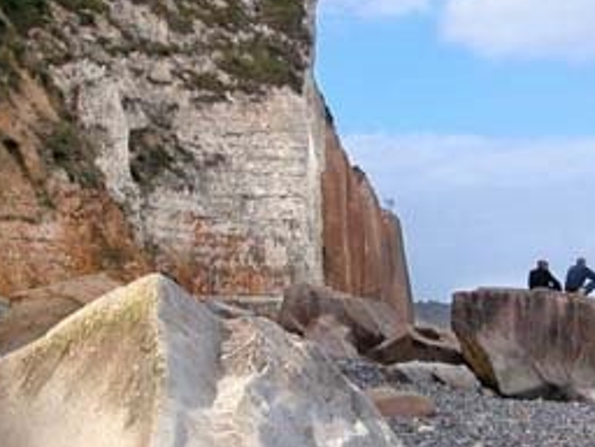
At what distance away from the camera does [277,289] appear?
33.0 metres

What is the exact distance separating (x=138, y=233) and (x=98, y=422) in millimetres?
25918

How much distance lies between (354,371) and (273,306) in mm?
15292

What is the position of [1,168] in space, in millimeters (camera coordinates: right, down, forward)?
(-5480, -1010, 26389)

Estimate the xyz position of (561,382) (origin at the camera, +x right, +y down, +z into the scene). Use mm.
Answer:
(2730, 1650, 14893)

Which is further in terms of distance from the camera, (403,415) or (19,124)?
(19,124)

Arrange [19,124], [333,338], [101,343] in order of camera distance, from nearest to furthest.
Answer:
[101,343] < [333,338] < [19,124]

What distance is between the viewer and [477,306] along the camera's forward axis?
1556 centimetres

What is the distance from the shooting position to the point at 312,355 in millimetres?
5183

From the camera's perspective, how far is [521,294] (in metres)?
15.5

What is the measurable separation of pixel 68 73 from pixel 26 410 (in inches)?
1070

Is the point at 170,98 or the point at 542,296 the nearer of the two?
the point at 542,296

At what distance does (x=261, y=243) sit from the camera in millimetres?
33143

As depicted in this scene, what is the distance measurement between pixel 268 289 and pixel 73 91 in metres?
6.32

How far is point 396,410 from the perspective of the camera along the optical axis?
446 inches

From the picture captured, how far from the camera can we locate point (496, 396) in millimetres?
14489

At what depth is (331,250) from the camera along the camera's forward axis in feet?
120

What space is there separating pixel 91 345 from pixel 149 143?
28.6m

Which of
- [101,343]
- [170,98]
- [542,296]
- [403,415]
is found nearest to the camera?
[101,343]

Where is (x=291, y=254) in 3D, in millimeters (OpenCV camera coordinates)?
(-138, 733, 33437)

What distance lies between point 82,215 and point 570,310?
14503mm

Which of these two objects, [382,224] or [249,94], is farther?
[382,224]

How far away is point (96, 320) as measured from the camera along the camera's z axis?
4733 millimetres
